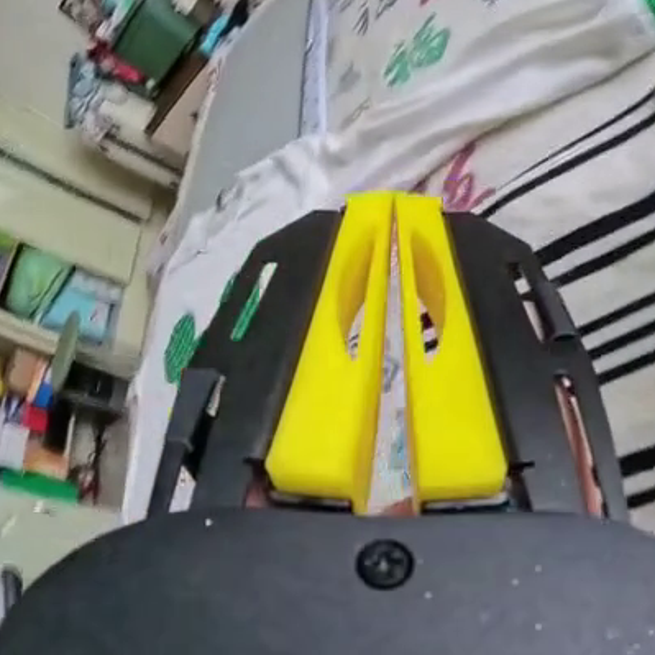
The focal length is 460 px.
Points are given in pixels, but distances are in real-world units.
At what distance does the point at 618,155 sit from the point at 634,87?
0.220 feet

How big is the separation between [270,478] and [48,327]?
9.336 feet

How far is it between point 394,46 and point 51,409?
2822mm

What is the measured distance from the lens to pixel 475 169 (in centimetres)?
40.6

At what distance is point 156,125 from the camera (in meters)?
1.993

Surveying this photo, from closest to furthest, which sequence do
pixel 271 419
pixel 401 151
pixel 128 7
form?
1. pixel 271 419
2. pixel 401 151
3. pixel 128 7

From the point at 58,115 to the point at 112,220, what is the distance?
79.6cm

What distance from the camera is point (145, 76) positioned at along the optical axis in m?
1.977

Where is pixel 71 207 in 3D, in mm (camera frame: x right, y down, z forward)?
(-1616, -654, 2611)

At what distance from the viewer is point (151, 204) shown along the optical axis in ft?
9.717

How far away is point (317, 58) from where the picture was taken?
79.2 cm

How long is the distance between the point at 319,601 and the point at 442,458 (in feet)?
0.089

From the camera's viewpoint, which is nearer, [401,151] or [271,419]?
[271,419]

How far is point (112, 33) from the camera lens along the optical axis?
1.764 m

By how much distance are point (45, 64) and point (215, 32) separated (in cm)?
150.6

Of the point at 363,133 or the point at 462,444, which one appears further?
the point at 363,133

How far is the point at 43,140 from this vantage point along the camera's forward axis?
2.508 metres

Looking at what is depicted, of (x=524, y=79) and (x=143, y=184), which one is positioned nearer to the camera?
(x=524, y=79)

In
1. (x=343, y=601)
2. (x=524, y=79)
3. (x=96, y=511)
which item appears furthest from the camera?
(x=96, y=511)

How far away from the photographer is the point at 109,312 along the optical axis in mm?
2717

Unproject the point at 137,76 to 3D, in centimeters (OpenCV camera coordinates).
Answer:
(-98.7, -116.8, 196.4)

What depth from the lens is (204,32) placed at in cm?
176.2

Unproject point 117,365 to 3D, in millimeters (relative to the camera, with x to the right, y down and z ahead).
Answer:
(-1165, 249, 2498)
